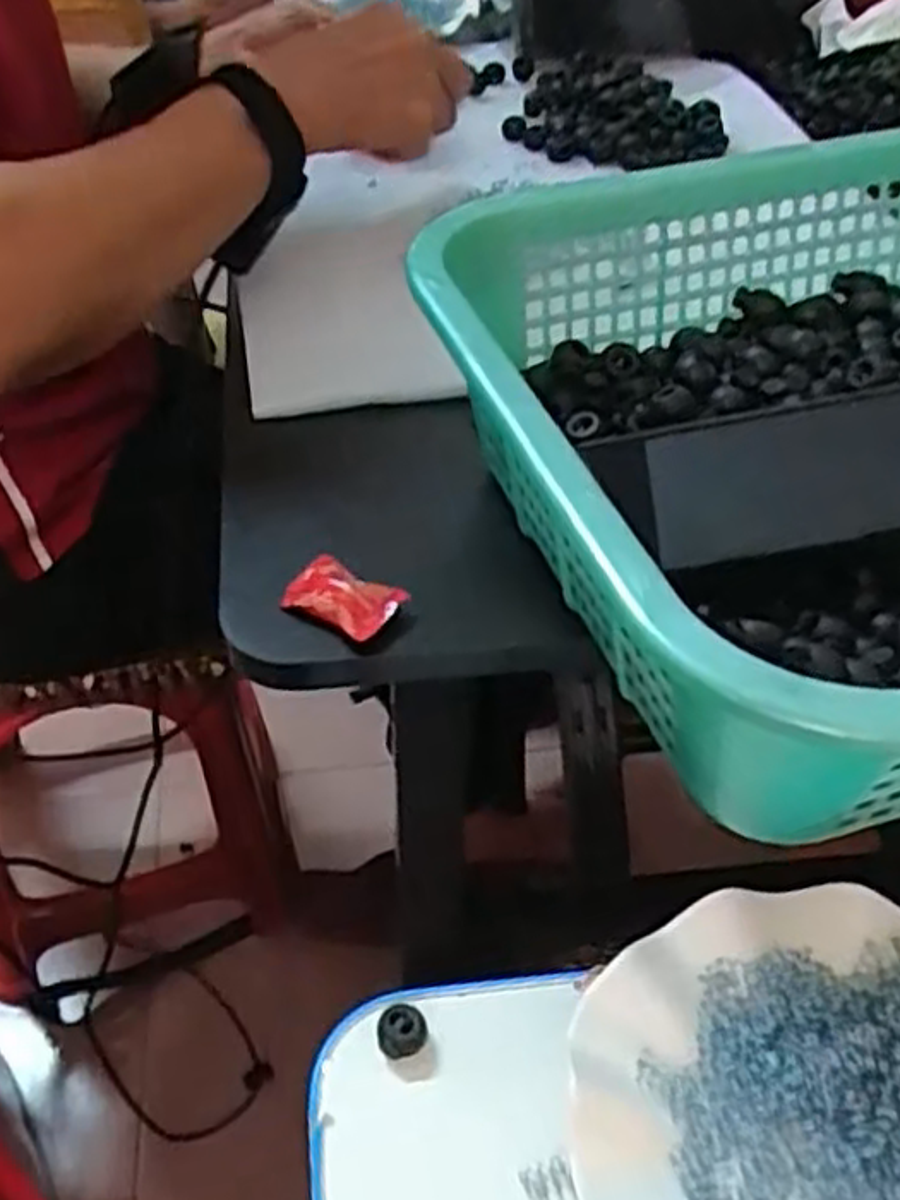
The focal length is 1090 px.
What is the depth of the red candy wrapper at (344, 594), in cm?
41.7
